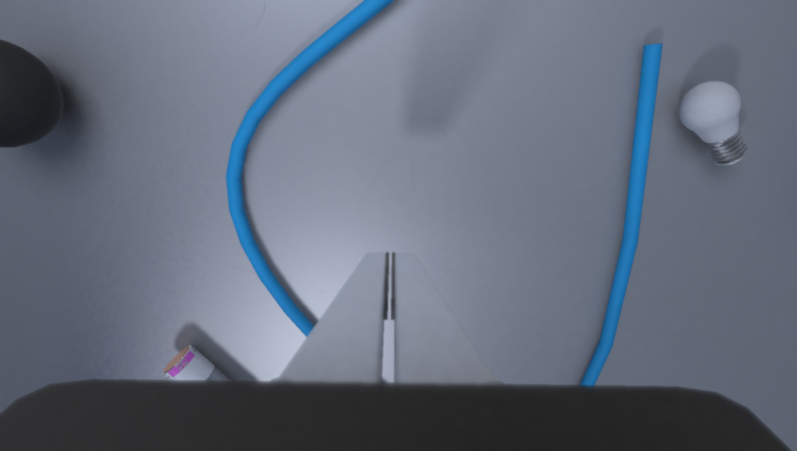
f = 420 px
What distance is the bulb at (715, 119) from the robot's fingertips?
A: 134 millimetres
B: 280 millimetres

A: 134 millimetres

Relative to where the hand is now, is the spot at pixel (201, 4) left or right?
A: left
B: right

A: left

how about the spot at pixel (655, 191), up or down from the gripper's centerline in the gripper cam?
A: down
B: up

B: up

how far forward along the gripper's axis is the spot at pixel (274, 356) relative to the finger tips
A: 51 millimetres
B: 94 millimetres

A: 51 millimetres

